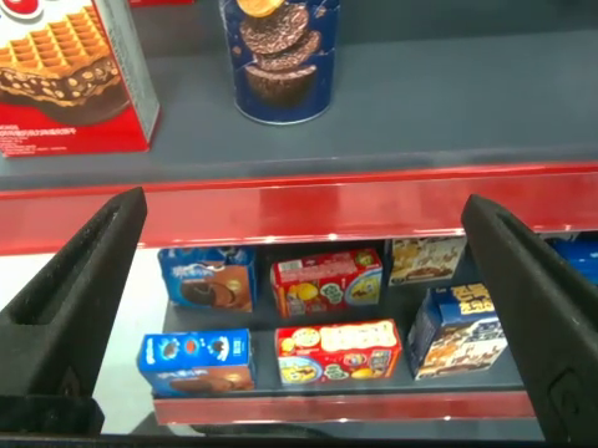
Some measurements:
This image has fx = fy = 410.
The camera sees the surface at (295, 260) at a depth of 55 cm.
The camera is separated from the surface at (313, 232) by 25 cm.
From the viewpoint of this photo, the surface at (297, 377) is 51 cm away.
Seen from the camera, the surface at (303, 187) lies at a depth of 24 cm.
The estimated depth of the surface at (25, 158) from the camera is 25 cm.
